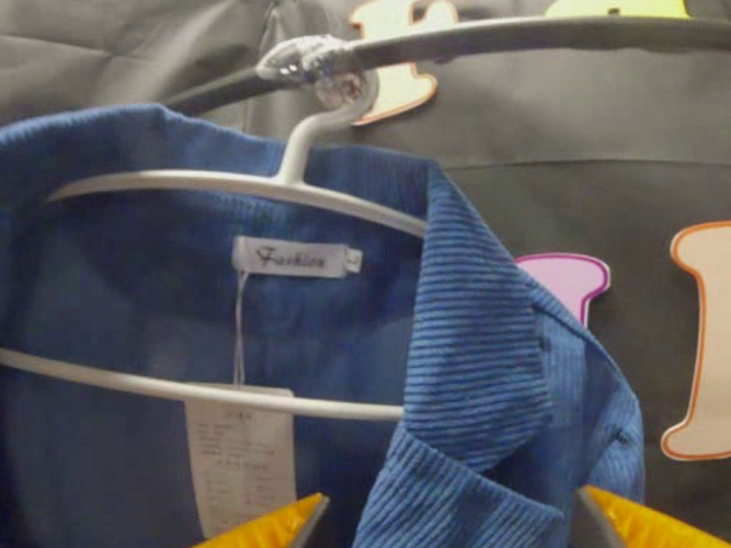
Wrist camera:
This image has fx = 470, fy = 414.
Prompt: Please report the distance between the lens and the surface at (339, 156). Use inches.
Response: 7.7 inches from the camera.

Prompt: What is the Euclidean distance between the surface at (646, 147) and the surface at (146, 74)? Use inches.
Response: I'd say 31.3 inches.

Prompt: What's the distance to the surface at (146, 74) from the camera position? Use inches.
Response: I'd say 26.5 inches.

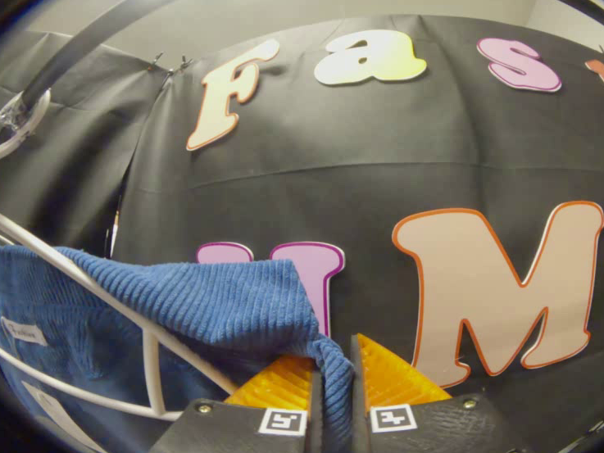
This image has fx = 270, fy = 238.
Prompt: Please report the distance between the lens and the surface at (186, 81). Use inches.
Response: 28.0 inches from the camera.

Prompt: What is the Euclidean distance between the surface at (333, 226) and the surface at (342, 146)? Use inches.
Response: I'd say 6.1 inches.

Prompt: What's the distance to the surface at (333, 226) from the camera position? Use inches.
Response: I'd say 15.3 inches.

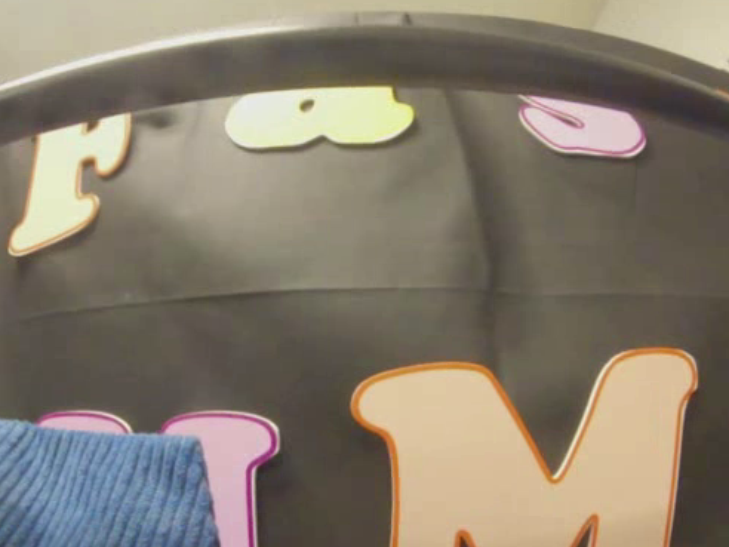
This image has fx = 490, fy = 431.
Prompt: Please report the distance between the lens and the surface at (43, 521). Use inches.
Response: 3.5 inches from the camera.

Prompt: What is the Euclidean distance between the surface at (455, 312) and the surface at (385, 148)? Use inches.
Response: I'd say 9.4 inches.

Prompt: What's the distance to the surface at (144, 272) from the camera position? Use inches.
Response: I'd say 19.5 inches.

